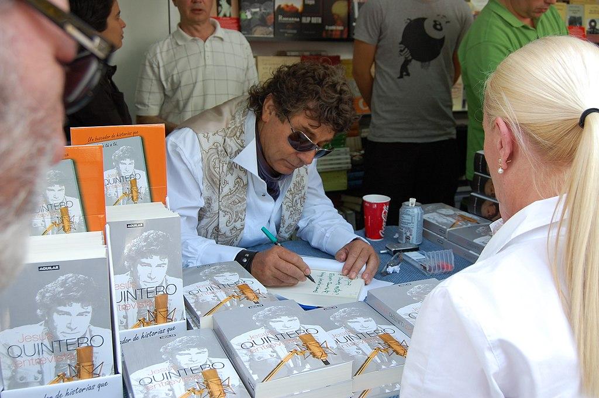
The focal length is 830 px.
range to the handwritten note seen at (323, 290) (m) = 1.8
distance from the person wearing sunglasses on head seen at (265, 176) to the book cover with portrait seen at (279, 349) (m) = 0.8
the black trousers seen at (412, 173) real width (m) = 0.3
the person wearing sunglasses on head seen at (265, 176) width (real) (m) = 0.5
distance camera to the person wearing sunglasses on head seen at (265, 176) (m) = 2.1
